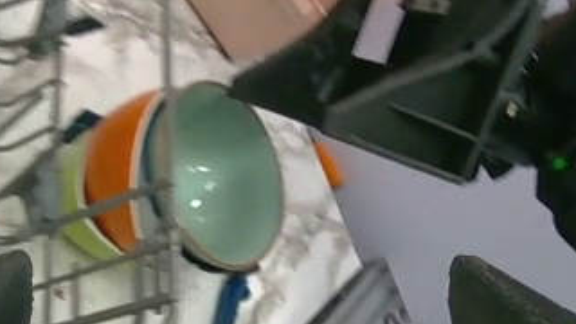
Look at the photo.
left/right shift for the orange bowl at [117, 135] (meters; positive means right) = -0.081
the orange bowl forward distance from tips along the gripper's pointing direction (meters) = 0.198
